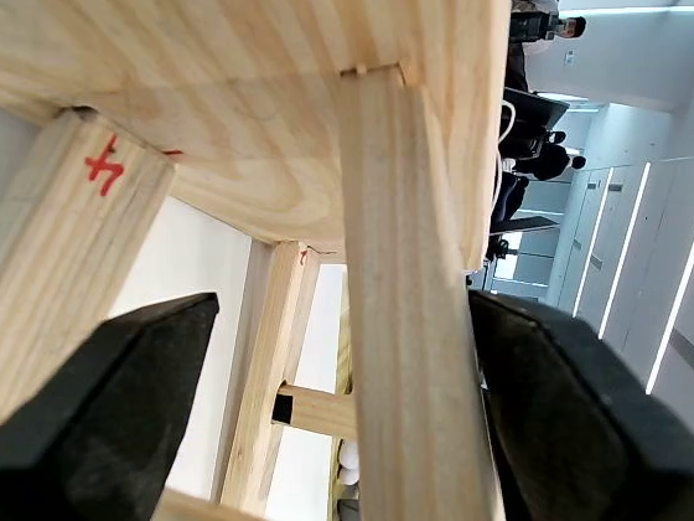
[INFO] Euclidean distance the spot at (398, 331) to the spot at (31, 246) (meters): 0.106
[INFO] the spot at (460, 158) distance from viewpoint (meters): 0.120
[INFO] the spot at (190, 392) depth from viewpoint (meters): 0.087
